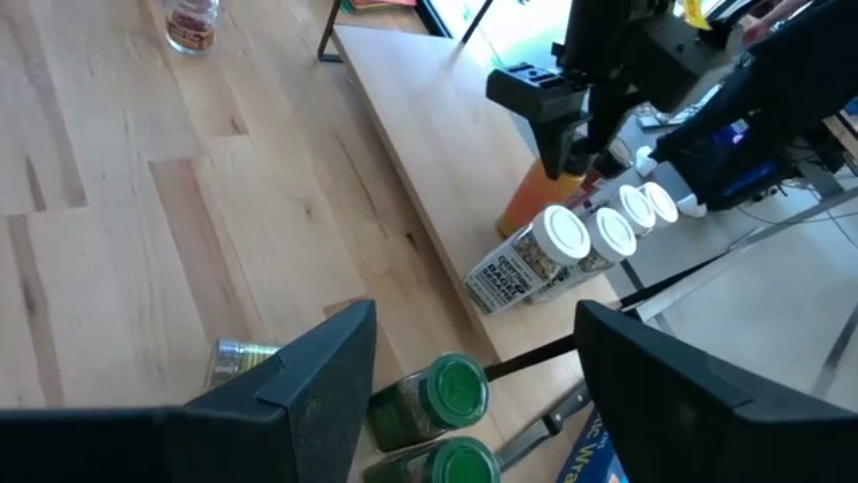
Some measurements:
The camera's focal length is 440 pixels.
**Would the lid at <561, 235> need to travel left to come in line with the gripper, which stays still?**
yes

**Work out the camera-relative left/right, up/down and forward/back move that takes the green-lidded jar at <433, 403> to the spot where the lid at <561, 235> is.**
91 mm right, then 98 mm up, then 60 mm forward

